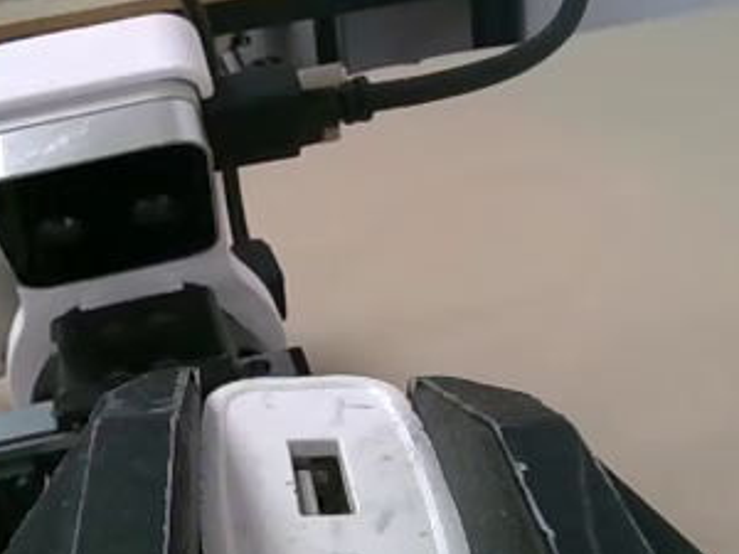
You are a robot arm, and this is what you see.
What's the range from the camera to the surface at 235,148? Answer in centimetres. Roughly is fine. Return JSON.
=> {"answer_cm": 20}
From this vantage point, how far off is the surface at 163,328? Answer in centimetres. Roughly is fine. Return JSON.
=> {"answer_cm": 19}
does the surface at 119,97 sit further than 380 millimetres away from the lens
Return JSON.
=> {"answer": false}
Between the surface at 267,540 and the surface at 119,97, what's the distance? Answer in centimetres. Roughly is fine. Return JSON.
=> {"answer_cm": 11}
